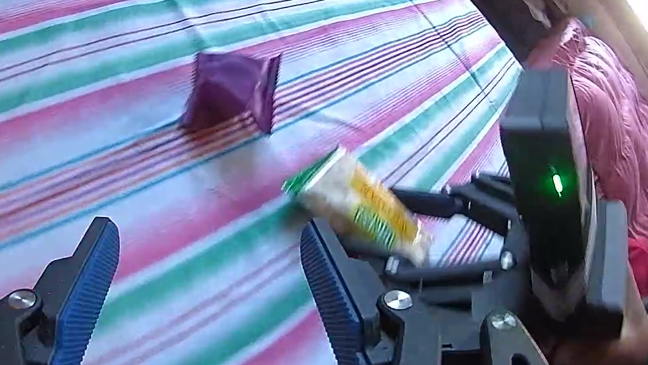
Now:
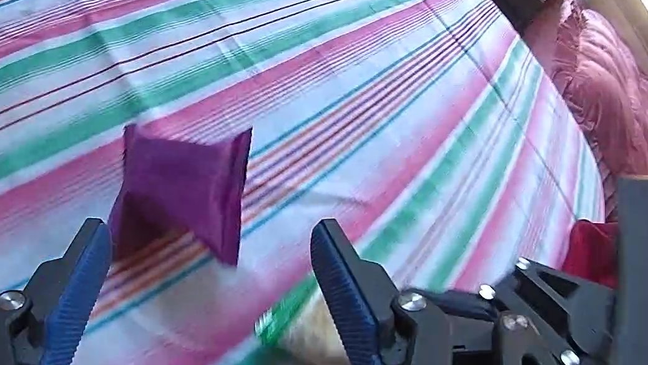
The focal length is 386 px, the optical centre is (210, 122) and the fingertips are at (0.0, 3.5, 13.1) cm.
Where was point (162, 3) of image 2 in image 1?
out of view
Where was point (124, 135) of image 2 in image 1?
[194, 61]
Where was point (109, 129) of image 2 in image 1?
[183, 56]
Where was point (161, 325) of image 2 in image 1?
[218, 179]
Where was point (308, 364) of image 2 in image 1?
[319, 217]
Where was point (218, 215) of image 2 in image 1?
[260, 103]
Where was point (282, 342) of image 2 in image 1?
[301, 198]
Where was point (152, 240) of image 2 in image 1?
[213, 124]
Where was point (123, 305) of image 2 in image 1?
[191, 163]
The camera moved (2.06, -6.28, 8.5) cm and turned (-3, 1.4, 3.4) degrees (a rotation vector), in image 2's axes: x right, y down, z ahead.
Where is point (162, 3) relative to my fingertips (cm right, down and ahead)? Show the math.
Match in image 1: out of view, so can't triangulate
Depth ≈ 23.5 cm
Right of the camera ≈ -3.0 cm
Down from the camera ≈ -7.5 cm
From the fingertips = (right, down, depth) − fingertips = (-3.0, -7.5, 23.5) − (0.0, 3.5, 13.1) = (-3.0, -11.0, 10.4) cm
If I closed now, would that point be between the fingertips? no
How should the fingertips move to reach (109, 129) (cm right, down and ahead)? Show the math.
Match in image 1: (183, 56)
Lens distortion: small
Corrected for the turn = (183, 56) rotated by (3, -1.4, -3.4) degrees = (169, 37)
Shift in y = 37 − 129 = -92 px
Pixels from centre = 37 − 122 = -85 px
Depth = (focal length × move down − pixels from centre × move ahead) / shift = (386 × (-6.28) − (-85) × 8.5) / (-92) = (-2424.08 − (-722.5)) / (-92) = -1701.58 / (-92) = 18.5 cm
Right of the camera = (x − centre x) × depth / focal length = (109 − 210) × 18.5 / 386 = -4.8 cm
Down from the camera = (y − centre y) × depth / focal length = (129 − 122) × 18.5 / 386 = 0.3 cm
From the fingertips = (right, down, depth) − fingertips = (-4.8, 0.3, 18.5) − (0.0, 3.5, 13.1) = (-4.8, -3.2, 5.4) cm
If I closed now, would that point be between the fingertips? no
